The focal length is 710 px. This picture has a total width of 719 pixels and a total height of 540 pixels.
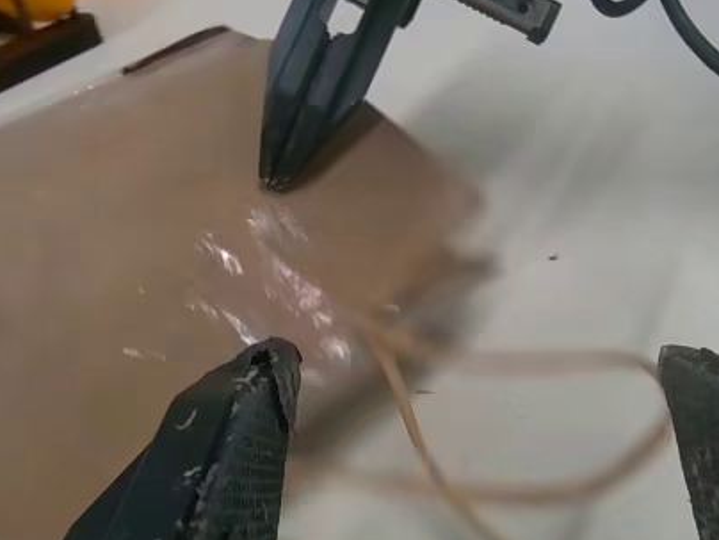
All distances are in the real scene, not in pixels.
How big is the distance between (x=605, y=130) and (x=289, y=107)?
0.735 ft

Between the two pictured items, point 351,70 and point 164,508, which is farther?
point 351,70

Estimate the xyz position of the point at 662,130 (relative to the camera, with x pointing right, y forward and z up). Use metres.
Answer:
(0.164, 0.372, 0.075)

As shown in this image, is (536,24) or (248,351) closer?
(248,351)

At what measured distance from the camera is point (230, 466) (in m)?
0.07

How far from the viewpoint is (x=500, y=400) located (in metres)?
0.24

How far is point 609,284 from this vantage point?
287 millimetres

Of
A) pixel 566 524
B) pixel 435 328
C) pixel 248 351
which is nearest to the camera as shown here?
pixel 248 351

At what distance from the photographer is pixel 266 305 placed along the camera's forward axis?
0.20 m

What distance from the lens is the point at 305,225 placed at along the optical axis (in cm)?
21.9

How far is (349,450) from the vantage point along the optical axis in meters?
0.23

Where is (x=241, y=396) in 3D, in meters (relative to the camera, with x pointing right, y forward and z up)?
(-0.013, 0.081, -0.015)

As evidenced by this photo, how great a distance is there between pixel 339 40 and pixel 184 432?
167 mm

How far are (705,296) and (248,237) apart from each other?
18.7 centimetres

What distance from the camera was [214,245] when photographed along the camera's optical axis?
0.679 ft

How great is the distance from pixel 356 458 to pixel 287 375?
13.4cm

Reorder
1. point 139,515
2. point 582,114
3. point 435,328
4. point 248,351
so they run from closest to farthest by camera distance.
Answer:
point 139,515
point 248,351
point 435,328
point 582,114

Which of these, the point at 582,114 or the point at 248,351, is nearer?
the point at 248,351

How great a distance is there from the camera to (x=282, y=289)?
208mm

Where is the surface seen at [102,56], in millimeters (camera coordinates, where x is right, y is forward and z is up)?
(-182, 522, 151)

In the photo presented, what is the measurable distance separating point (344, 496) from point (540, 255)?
0.14 metres

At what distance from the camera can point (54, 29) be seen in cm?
51.6

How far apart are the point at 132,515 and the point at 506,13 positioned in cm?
20.7
